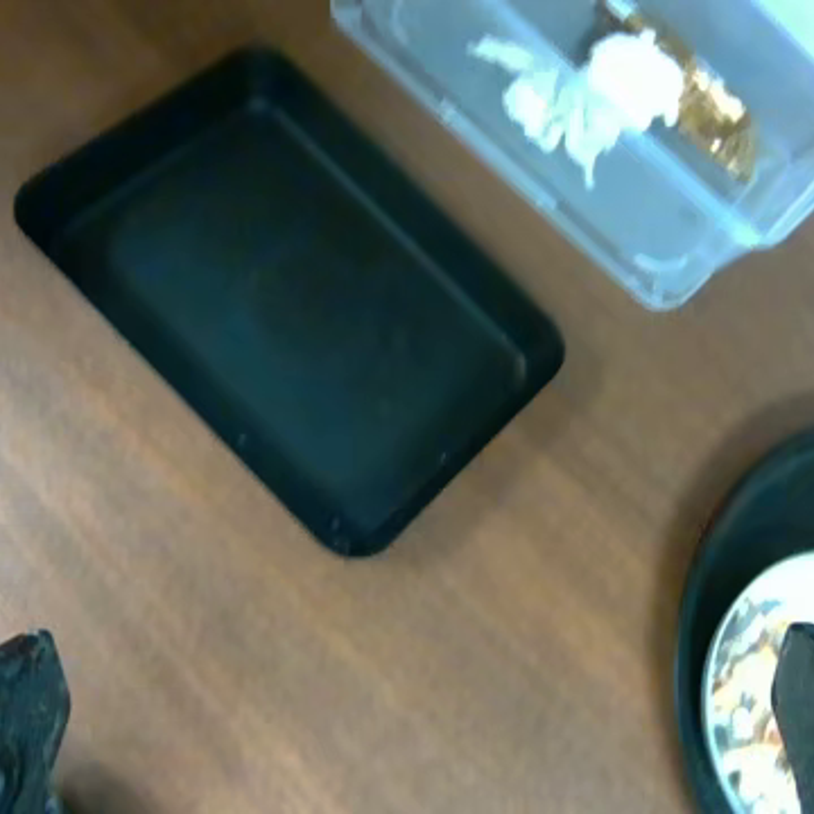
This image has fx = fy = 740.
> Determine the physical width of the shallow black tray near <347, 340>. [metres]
0.189 m
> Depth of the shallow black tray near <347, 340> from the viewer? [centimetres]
43.7 cm
